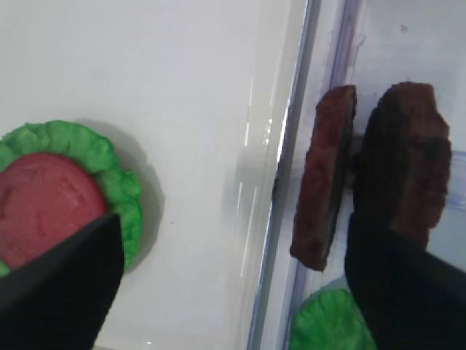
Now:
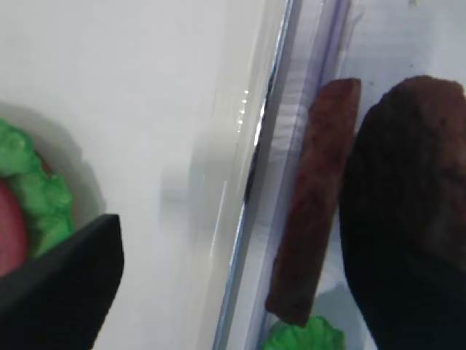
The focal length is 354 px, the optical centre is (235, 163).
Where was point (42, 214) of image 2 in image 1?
[119, 202]
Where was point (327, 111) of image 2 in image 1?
[328, 106]
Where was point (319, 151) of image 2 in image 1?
[322, 133]
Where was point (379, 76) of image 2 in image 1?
[382, 87]
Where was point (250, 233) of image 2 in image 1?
[280, 221]
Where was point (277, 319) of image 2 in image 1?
[305, 297]
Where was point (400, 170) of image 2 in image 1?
[389, 151]
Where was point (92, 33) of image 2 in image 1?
[156, 65]
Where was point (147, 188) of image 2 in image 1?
[196, 184]
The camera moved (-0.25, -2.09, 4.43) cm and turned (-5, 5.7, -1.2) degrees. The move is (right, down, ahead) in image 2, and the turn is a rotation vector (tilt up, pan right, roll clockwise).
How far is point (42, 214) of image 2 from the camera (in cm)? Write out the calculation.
Same point in image 1: (119, 202)
Lens distortion: small
Corrected for the turn = (119, 202) rotated by (5, -5.7, 1.2) degrees = (79, 169)
Parallax in y = 169 - 214 = -45 px
Pixels from centre = 169 - 163 = 6 px
Depth = (focal length · move down - pixels from centre · move ahead) / parallax = (354 · (-2.09) - 6 · 4.43) / (-45) = (-739.86 - 26.58) / (-45) = -766.44 / (-45) = 17.0 cm
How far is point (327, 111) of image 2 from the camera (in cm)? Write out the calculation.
Same point in image 1: (328, 106)
Lens distortion: small
Corrected for the turn = (328, 106) rotated by (5, -5.7, 1.2) degrees = (294, 77)
Parallax in y = 77 - 111 = -34 px
Pixels from centre = 77 - 163 = -86 px
Depth = (focal length · move down - pixels from centre · move ahead) / parallax = (354 · (-2.09) - (-86) · 4.43) / (-34) = (-739.86 - (-380.98)) / (-34) = -358.88 / (-34) = 10.6 cm
